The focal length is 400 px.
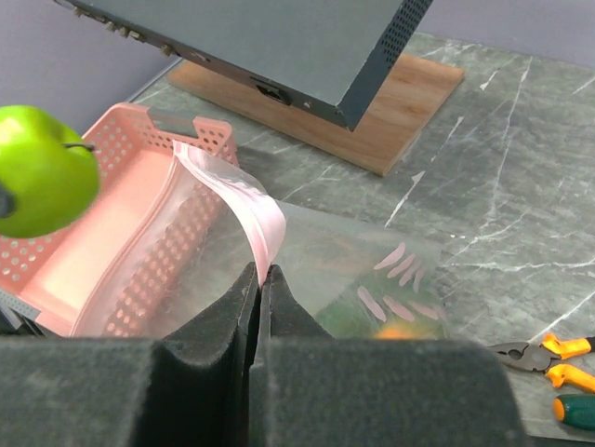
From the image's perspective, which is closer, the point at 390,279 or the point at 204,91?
the point at 390,279

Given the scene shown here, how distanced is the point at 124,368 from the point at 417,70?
0.655 metres

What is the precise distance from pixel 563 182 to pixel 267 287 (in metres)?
0.477

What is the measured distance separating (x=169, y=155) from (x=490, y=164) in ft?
1.434

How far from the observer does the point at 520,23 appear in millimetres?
587

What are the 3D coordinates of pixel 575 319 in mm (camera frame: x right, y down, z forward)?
(258, 89, 385)

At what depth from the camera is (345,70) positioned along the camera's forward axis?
0.901ft

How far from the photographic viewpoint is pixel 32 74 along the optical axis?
1.999 feet

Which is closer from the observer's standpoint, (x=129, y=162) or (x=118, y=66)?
(x=129, y=162)

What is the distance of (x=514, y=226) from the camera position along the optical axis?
0.448 meters

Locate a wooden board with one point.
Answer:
[380,103]

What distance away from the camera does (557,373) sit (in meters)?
0.346

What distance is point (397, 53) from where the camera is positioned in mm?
303

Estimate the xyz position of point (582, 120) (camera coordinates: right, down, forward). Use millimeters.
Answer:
(356, -129, 517)

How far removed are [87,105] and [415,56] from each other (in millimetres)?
567

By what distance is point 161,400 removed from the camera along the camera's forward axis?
36 mm

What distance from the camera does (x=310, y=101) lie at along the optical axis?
0.287 metres

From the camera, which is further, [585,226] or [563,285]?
[585,226]
